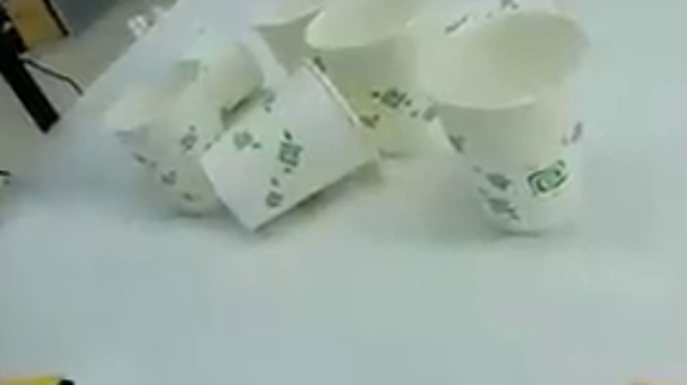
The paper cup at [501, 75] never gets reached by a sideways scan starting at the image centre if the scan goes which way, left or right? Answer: left
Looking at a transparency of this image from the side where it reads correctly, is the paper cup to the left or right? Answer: right
